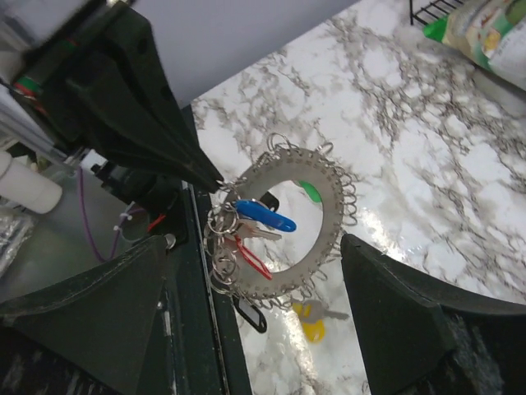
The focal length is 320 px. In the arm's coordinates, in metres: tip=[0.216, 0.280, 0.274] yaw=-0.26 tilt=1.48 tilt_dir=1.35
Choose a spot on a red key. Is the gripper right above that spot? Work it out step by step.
Red key: pixel (246, 253)
Going straight down, the gripper lands at: (351, 342)
Gap right in the picture ≈ -0.046 m
Gap up in the picture ≈ 0.042 m
Picture right, in the arm's axes = (cos(yaw), sin(yaw)) = (cos(-0.26), sin(-0.26)) = (0.966, -0.257)
Picture up, in the arm's axes = (-sin(yaw), cos(yaw)) = (0.257, 0.966)
Move = gap right × picture right + gap up × picture up = -0.046 × (0.966, -0.257) + 0.042 × (0.257, 0.966) = (-0.034, 0.052) m
Target = tip + move = (0.216, 0.280) + (-0.034, 0.052) = (0.182, 0.332) m
Length of the move = √((-0.034)² + 0.052²) = 0.062 m
Lined up (within 0.02 m)? 0.062 ≥ 0.02, so no
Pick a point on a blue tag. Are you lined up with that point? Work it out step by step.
Blue tag: pixel (263, 216)
Going straight down, the gripper lands at: (351, 342)
Gap right in the picture ≈ -0.019 m
Gap up in the picture ≈ 0.054 m
Picture right, in the arm's axes = (cos(yaw), sin(yaw)) = (cos(-0.26), sin(-0.26)) = (0.966, -0.257)
Picture up, in the arm's axes = (-sin(yaw), cos(yaw)) = (0.257, 0.966)
Move = gap right × picture right + gap up × picture up = -0.019 × (0.966, -0.257) + 0.054 × (0.257, 0.966) = (-0.004, 0.057) m
Target = tip + move = (0.216, 0.280) + (-0.004, 0.057) = (0.212, 0.337) m
Length of the move = √((-0.004)² + 0.057²) = 0.057 m
Lined up (within 0.02 m)? 0.057 ≥ 0.02, so no
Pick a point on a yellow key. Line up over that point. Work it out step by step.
Yellow key: pixel (311, 319)
Going straight down, the gripper lands at: (351, 342)
Gap right in the picture ≈ -0.043 m
Gap up in the picture ≈ 0.029 m
Picture right, in the arm's axes = (cos(yaw), sin(yaw)) = (cos(-0.26), sin(-0.26)) = (0.966, -0.257)
Picture up, in the arm's axes = (-sin(yaw), cos(yaw)) = (0.257, 0.966)
Move = gap right × picture right + gap up × picture up = -0.043 × (0.966, -0.257) + 0.029 × (0.257, 0.966) = (-0.034, 0.039) m
Target = tip + move = (0.216, 0.280) + (-0.034, 0.039) = (0.182, 0.319) m
Length of the move = √((-0.034)² + 0.039²) = 0.052 m
Lined up before the move (within 0.02 m)? 0.052 ≥ 0.02, so no
